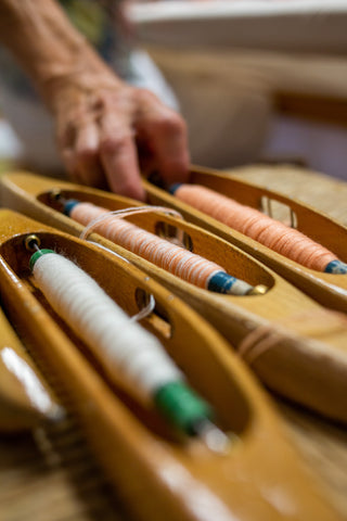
How much jaw opening does the white yarn at pixel column 104, row 326 require in m? Tell me briefly.
Answer:
About 0.019 metres, judging by the image.
Which of the orange yarn at pixel column 257, row 226 and the white yarn at pixel column 104, row 326 is the camera farther from? Tell me briefly.
Answer:
The orange yarn is the more distant one.
What's the length of the vector from the orange yarn at pixel column 257, row 226 to the white yarn at pixel column 104, row 326 in m? Tell me briefly.
Answer:
Somewhere around 0.120 metres.
